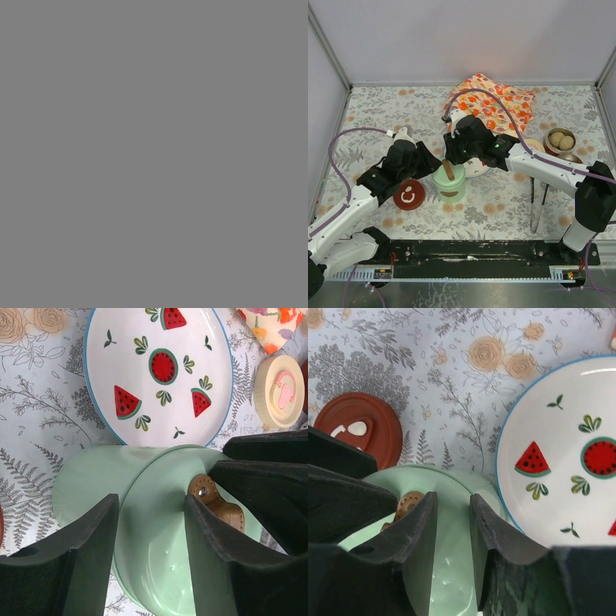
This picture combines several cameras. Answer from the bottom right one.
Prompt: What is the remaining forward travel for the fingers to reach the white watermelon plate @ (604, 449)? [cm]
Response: ~10.4 centimeters

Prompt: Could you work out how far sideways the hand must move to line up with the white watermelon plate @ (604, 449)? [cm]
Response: 14.7 centimeters to the right

